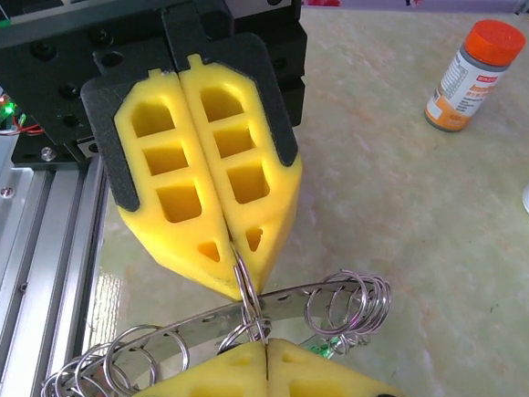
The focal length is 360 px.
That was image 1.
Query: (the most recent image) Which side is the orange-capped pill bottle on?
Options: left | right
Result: right
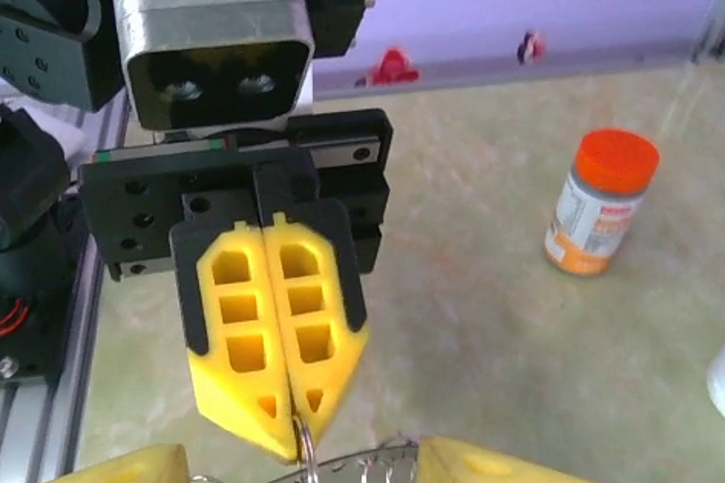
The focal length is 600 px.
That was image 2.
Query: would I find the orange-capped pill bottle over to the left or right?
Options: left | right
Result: right
